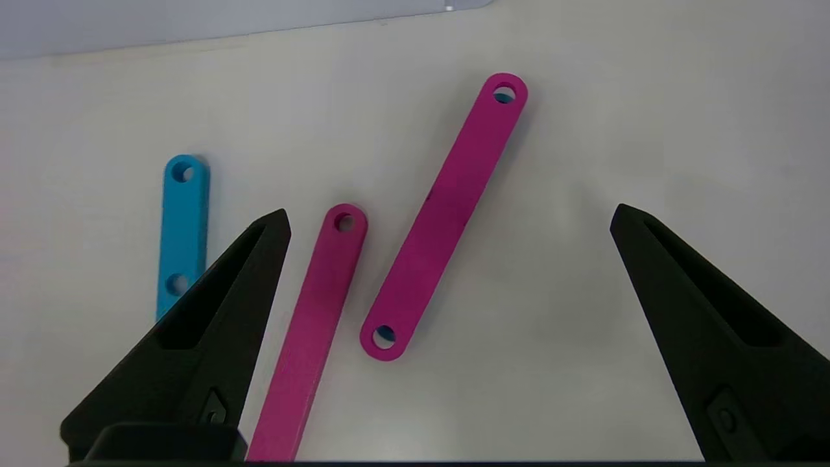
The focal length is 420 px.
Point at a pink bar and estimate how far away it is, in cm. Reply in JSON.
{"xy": [309, 336], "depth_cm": 17.3}
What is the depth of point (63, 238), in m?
0.20
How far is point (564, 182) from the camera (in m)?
0.18
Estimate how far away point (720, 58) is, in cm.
18.4
